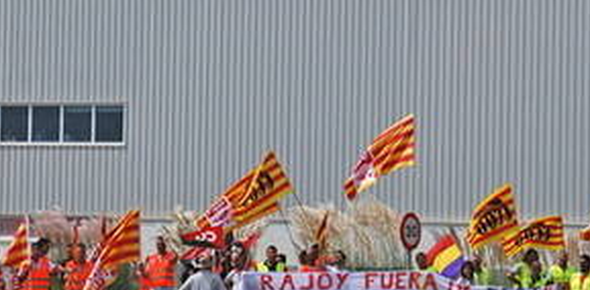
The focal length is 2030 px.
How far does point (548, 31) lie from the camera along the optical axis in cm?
4972

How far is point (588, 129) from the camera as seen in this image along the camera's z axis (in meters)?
49.4

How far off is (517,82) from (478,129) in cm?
150

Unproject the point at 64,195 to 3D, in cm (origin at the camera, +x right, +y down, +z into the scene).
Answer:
(-599, 130, 5261)

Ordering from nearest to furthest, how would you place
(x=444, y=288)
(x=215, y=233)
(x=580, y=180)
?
(x=444, y=288)
(x=215, y=233)
(x=580, y=180)

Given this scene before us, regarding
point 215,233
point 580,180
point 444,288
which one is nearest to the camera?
point 444,288

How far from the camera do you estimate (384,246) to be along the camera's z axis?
1513 inches

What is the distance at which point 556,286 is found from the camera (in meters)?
26.5

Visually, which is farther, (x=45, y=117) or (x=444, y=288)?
(x=45, y=117)

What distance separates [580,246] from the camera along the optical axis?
3862 cm

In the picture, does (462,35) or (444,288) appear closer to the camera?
(444,288)

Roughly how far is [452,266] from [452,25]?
22.2 meters

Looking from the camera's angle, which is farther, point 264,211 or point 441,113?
point 441,113

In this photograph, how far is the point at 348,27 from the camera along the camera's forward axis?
168 feet

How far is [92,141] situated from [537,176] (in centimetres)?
1155

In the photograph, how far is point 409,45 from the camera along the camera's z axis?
50.8 meters

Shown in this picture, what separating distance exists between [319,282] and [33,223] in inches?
732

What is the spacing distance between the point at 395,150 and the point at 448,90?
1937cm

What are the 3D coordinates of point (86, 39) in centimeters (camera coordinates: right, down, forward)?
(-543, -274, 5284)

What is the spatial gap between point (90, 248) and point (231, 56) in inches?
515

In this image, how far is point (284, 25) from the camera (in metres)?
51.7

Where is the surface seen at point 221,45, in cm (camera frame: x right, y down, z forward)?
(-189, -255, 5225)

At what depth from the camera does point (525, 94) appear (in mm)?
49857
